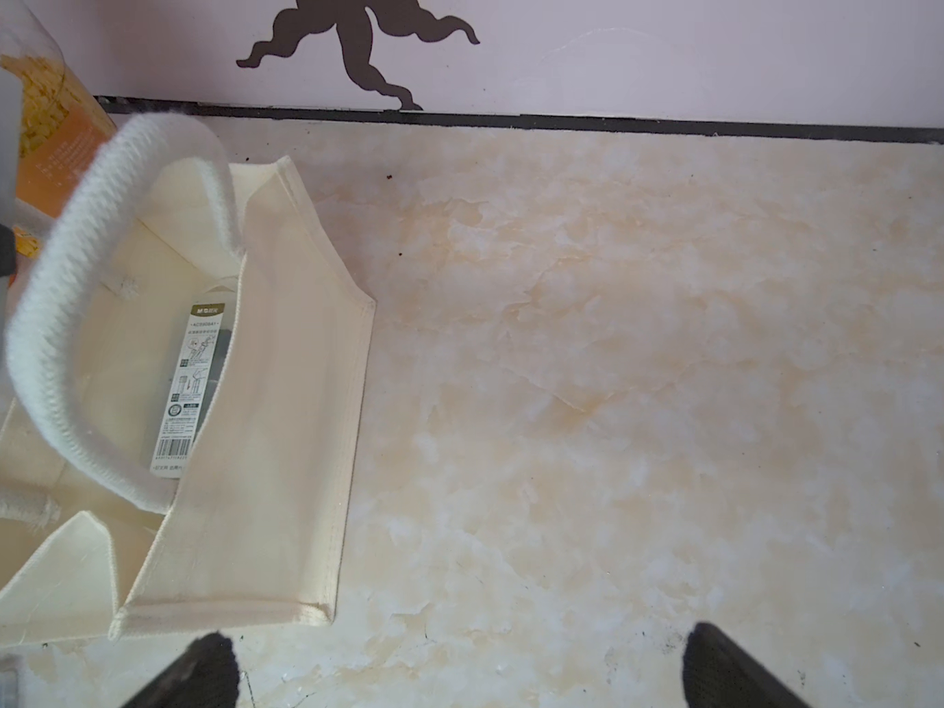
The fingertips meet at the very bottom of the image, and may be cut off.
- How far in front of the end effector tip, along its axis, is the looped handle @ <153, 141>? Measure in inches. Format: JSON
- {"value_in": 2.9}
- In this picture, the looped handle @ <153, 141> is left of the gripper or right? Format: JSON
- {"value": "left"}
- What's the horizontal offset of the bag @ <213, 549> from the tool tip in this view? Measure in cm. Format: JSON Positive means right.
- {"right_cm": -12.1}
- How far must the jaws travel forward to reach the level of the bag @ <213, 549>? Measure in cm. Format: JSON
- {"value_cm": 10.4}
